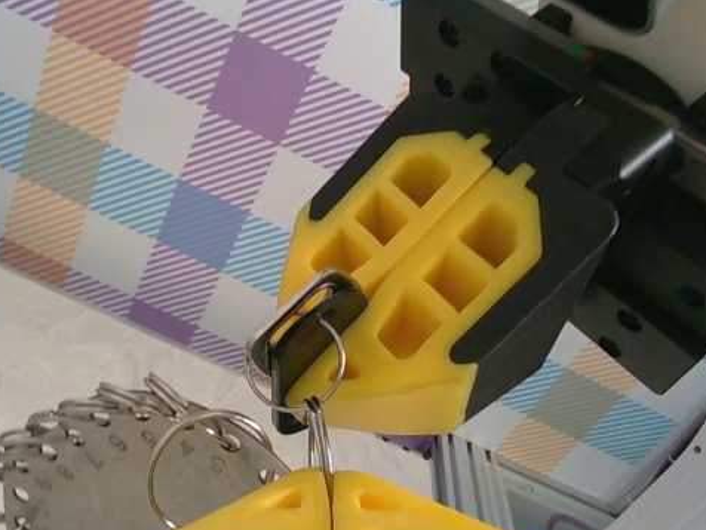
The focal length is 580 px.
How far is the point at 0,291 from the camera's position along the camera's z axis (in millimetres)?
607

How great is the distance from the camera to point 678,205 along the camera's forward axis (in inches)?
4.96

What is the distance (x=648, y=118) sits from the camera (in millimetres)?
112

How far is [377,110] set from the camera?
62.0cm

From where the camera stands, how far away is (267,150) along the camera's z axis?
0.644m

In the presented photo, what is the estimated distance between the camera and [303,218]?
4.95 inches

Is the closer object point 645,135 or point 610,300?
point 645,135

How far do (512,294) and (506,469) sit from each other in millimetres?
752

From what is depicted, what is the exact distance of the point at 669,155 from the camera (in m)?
0.120

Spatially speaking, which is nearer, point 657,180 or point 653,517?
point 657,180

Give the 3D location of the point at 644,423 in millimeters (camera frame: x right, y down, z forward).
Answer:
(383, 209, 771)

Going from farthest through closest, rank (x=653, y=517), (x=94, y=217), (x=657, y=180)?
(x=94, y=217) > (x=653, y=517) > (x=657, y=180)

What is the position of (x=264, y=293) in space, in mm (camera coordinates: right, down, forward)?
(-110, 35, 720)

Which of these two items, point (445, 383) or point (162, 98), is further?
point (162, 98)

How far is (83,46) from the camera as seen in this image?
23.83 inches

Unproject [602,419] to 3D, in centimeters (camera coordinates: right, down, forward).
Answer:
(32.9, 20.4, 77.2)

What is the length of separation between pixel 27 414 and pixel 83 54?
0.373 metres

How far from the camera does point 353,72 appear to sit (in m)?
0.605

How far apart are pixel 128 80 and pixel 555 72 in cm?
59.4

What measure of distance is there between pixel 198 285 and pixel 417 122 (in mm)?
633

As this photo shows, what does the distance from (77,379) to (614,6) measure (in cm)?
58.5

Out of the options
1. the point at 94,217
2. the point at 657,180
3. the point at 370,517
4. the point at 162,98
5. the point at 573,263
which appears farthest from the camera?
the point at 94,217

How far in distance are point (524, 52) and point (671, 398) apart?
2.498ft
